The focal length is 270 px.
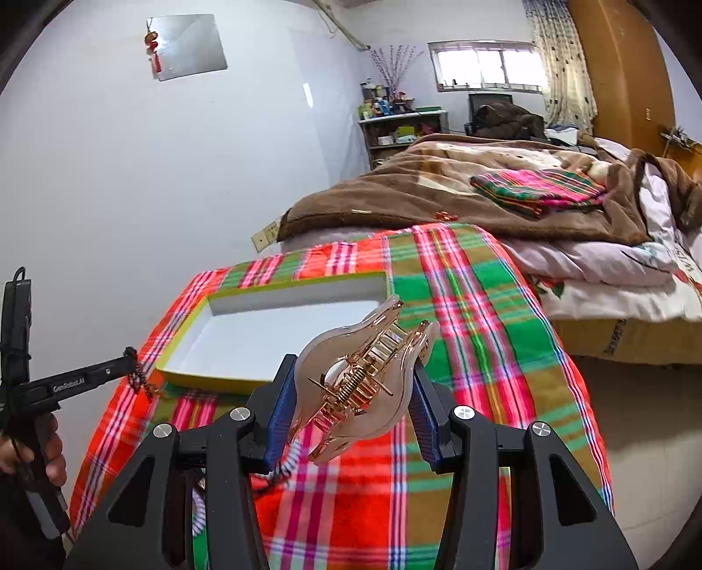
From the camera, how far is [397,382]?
0.327ft

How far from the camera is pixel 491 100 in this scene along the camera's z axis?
5.442ft

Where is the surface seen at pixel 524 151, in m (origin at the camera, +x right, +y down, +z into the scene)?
(0.957, -0.784, 1.097)

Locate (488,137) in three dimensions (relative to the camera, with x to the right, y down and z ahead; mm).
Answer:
(1084, -1217, 1637)

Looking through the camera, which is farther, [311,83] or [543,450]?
[311,83]

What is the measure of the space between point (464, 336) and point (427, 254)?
16.6cm

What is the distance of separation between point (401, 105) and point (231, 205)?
67.82 inches

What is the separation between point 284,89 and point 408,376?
1.70 m

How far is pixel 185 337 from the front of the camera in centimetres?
32.2

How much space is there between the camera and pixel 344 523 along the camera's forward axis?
0.450 ft

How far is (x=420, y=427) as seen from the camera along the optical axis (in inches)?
3.27

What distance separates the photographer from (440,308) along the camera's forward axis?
0.29 metres

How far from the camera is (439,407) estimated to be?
0.08 meters

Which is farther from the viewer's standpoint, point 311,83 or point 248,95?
point 311,83

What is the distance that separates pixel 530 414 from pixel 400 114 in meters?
2.34

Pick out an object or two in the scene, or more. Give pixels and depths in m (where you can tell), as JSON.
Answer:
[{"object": "brown blanket", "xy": [438, 193], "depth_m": 0.627}, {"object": "box", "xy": [263, 333], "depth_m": 0.323}, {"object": "folded plaid cloth", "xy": [539, 186]}, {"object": "bracelet", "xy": [139, 379]}]

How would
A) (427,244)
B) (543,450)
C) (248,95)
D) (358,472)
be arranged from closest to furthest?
(543,450)
(358,472)
(427,244)
(248,95)

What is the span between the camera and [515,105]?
61.10 inches
